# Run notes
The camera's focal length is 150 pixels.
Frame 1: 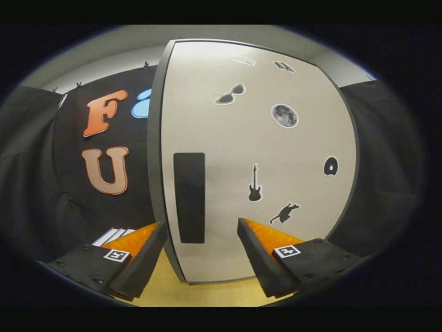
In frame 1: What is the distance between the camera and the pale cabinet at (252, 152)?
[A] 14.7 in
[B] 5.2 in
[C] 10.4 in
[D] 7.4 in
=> D
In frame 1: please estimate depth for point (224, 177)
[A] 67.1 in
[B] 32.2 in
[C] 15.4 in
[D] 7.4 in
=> D
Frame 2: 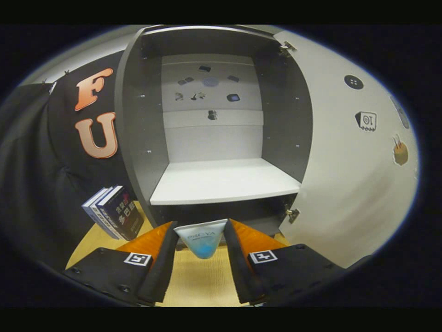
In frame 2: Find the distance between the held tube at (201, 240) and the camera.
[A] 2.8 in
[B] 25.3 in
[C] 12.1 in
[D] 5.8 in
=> D
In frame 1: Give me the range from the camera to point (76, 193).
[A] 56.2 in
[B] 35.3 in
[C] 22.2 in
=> C
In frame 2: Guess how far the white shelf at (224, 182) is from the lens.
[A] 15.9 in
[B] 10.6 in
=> A
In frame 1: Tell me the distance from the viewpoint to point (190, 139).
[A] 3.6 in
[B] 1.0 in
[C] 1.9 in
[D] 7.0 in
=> D
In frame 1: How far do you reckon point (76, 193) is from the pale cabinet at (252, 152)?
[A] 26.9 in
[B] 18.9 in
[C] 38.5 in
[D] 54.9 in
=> C
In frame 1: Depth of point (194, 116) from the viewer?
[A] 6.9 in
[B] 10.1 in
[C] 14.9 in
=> A
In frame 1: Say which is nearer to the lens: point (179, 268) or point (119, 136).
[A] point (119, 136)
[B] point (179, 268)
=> B
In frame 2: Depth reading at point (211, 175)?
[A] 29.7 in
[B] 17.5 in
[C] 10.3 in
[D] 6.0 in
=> B
